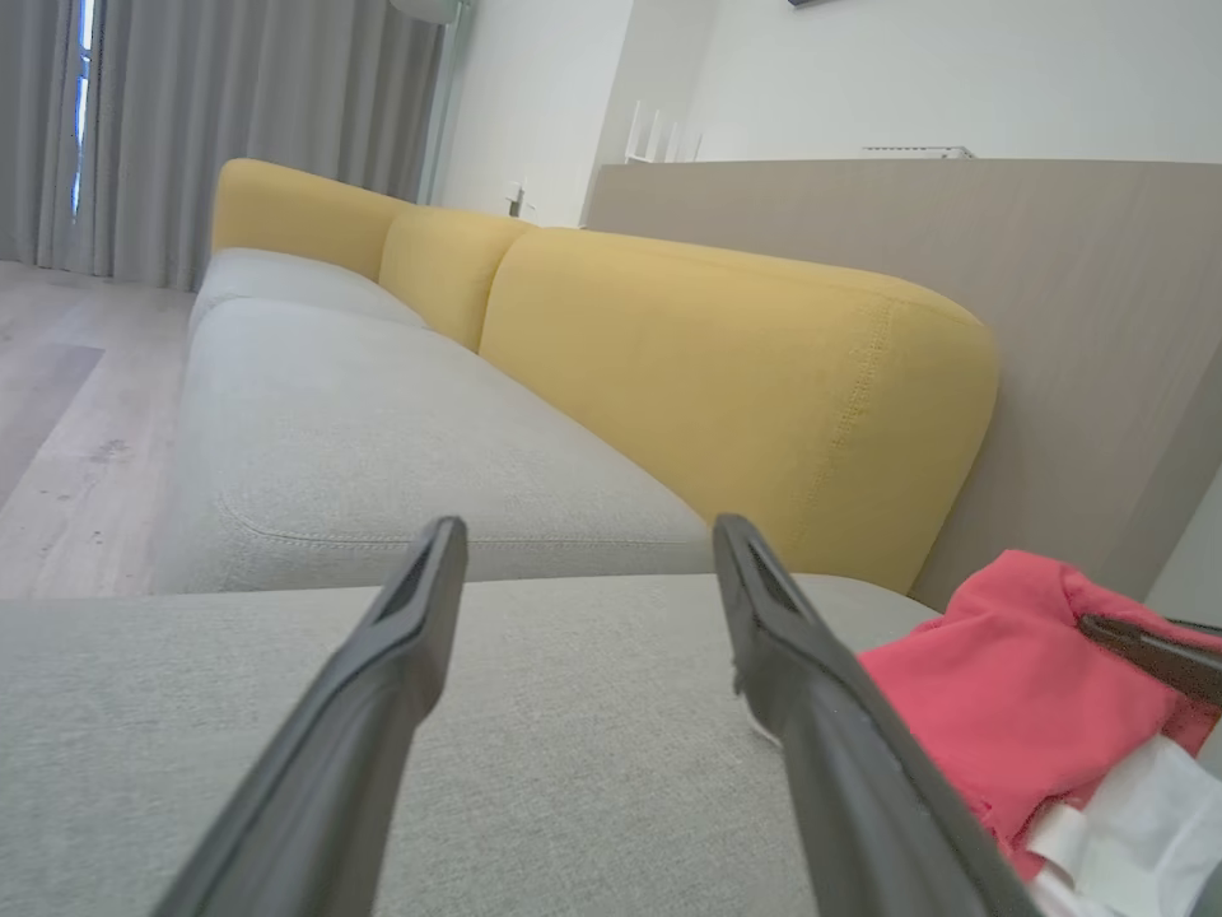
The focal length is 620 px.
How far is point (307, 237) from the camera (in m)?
2.392
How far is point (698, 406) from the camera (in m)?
0.875
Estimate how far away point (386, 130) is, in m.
3.138
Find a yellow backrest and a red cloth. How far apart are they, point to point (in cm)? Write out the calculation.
Yellow backrest: at (784, 380), depth ~ 75.6 cm
Red cloth: at (1027, 708), depth ~ 28.6 cm
Difference in the image plane ~ 23.7 cm
Depth difference = 75.6 - 28.6 = 47.0 cm
Total distance = sqrt(difference in the image plane**2 + depth difference**2) = sqrt(23.7**2 + 47.0**2) = 52.6 cm
